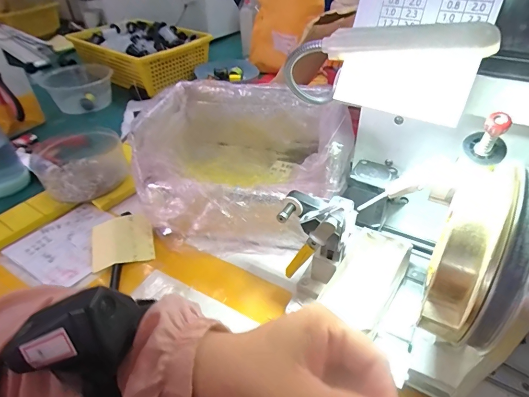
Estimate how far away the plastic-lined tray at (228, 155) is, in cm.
44.5
